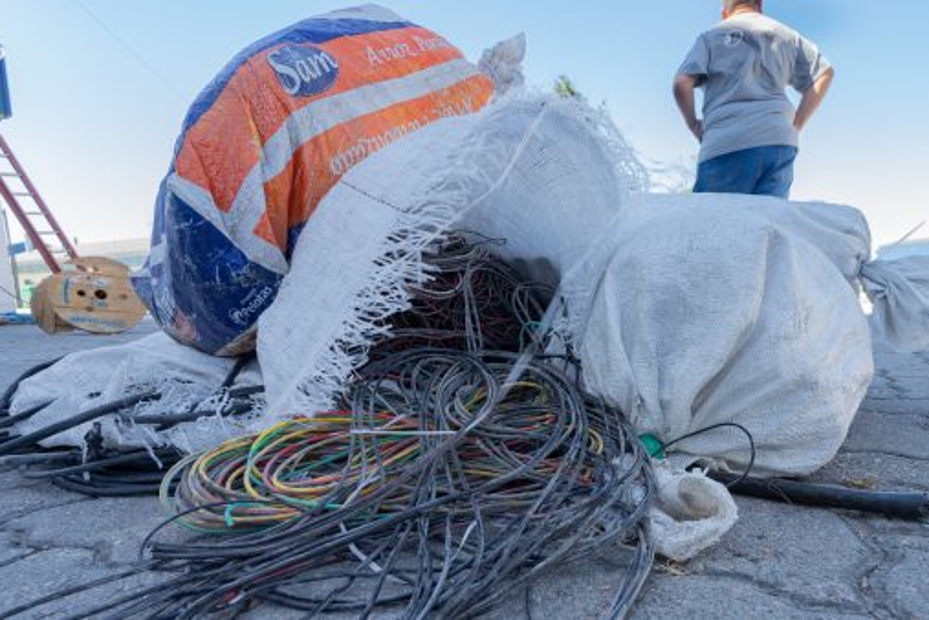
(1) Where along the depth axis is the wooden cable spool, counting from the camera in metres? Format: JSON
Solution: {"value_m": 4.78}
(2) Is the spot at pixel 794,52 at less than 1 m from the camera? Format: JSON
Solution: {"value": false}
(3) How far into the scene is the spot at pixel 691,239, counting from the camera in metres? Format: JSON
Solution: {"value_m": 1.30}
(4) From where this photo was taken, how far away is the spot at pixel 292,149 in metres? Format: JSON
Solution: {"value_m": 1.54}
